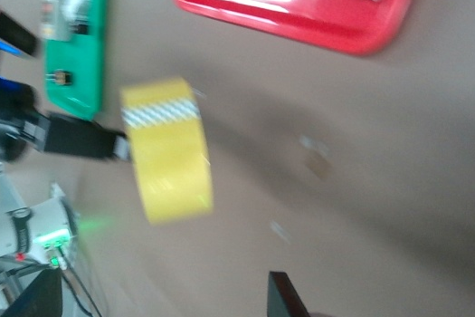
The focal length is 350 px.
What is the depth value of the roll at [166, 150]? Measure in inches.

10.4 inches

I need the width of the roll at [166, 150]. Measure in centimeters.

5.6 centimeters

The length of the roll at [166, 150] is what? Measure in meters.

0.114 meters

